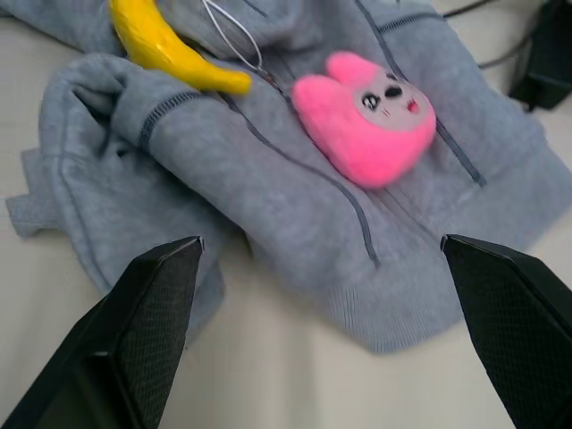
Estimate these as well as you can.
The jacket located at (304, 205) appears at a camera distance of 0.180 metres.
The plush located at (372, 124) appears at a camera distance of 0.219 metres.
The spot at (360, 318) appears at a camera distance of 0.192 metres.
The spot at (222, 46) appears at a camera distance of 0.247 metres.
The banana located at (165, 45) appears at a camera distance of 0.214 metres.
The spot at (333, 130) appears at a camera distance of 0.223 metres.
